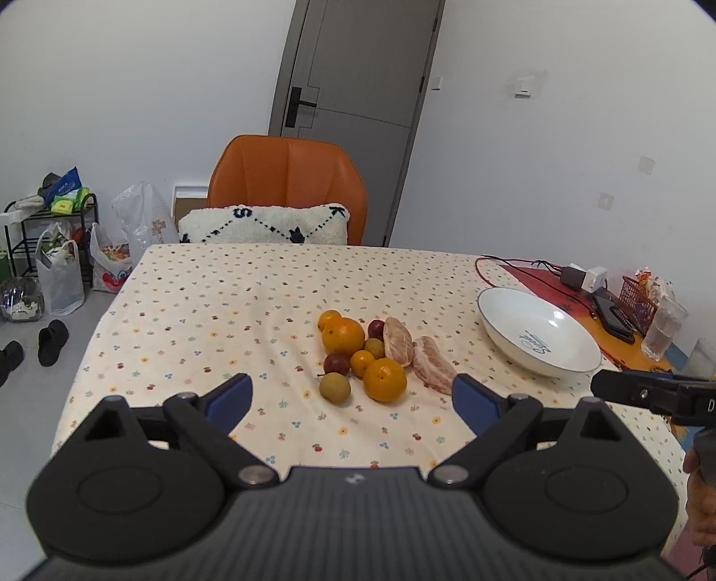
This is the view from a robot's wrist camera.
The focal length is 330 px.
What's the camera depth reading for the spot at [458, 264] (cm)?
65.6 centimeters

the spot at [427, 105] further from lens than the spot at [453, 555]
yep

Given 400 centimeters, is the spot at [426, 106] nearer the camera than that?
yep

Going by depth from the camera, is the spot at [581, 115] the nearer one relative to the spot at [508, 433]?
nope

